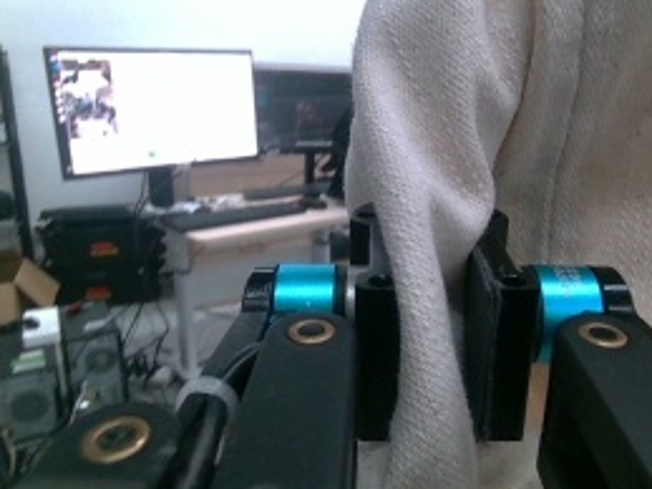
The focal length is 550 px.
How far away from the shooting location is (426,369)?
0.271 ft

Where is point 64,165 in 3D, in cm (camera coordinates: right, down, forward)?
(-73.7, -22.7, 160.1)

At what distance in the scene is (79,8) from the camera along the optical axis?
2759 mm

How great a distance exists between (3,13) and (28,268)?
1.215 meters

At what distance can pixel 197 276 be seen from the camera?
2.066 m

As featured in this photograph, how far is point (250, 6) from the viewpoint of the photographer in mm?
3059

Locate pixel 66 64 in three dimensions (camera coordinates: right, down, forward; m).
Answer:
(-0.709, -0.497, 1.538)

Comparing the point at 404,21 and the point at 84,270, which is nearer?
the point at 404,21

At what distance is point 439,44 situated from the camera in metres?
0.093

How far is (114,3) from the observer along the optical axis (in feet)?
9.218

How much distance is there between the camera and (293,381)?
65mm

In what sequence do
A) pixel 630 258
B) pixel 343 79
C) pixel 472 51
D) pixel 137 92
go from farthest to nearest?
1. pixel 343 79
2. pixel 137 92
3. pixel 630 258
4. pixel 472 51

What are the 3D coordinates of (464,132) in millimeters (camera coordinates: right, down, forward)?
(25, -20, 95)

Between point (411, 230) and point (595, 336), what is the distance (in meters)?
0.031

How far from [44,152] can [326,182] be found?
1.570m

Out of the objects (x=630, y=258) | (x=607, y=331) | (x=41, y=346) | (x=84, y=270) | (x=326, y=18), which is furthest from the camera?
(x=326, y=18)

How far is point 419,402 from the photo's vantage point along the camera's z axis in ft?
0.271

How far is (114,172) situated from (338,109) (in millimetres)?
851

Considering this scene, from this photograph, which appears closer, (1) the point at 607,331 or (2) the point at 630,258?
(1) the point at 607,331

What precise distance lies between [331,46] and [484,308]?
11.226ft

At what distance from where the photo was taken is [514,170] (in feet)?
0.432

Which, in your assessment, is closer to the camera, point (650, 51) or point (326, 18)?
point (650, 51)

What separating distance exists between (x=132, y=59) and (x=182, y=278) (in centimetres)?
71.9
